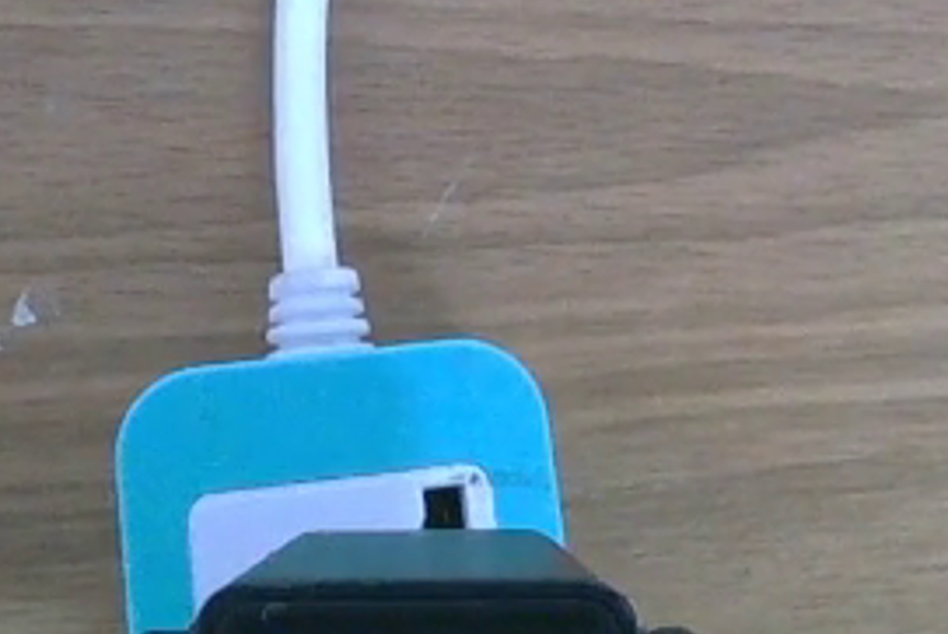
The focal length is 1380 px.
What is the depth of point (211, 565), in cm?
13.7
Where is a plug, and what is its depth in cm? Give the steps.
Position in the image: (250, 457)
Edges: (121, 508), (550, 444)
Apparent size = sqrt((550 - 121)^2 + (508 - 444)^2) = 434 px
True size: about 4.6 cm
Distance from the camera = focal length * true size / apparent size = 1380 * 4.6 / 434 = 14.6 cm
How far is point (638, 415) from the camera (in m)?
0.187
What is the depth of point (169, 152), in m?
0.189
